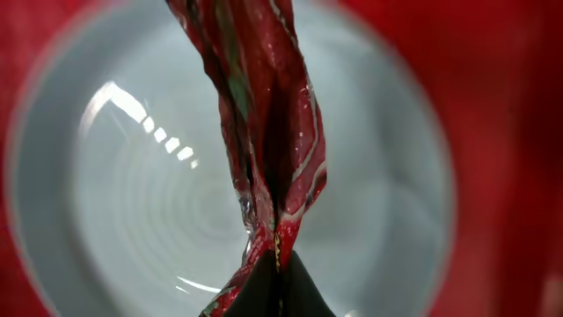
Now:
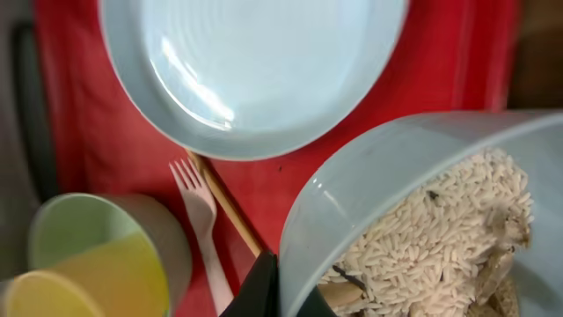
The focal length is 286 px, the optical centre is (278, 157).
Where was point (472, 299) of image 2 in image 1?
out of view
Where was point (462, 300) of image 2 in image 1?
out of view
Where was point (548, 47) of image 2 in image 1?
out of view
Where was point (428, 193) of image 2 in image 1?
out of view
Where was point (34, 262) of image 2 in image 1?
out of view
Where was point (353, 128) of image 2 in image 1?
out of view
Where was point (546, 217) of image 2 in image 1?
out of view
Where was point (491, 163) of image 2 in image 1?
out of view
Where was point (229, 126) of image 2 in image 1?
out of view
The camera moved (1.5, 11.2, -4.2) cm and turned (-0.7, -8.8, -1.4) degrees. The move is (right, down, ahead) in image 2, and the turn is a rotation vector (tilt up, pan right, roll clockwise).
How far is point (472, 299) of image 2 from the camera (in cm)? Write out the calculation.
Same point in image 1: out of view, so can't triangulate
Depth by eye: about 12.1 cm
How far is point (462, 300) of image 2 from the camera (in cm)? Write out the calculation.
Same point in image 1: out of view, so can't triangulate
Depth by eye: about 12.2 cm
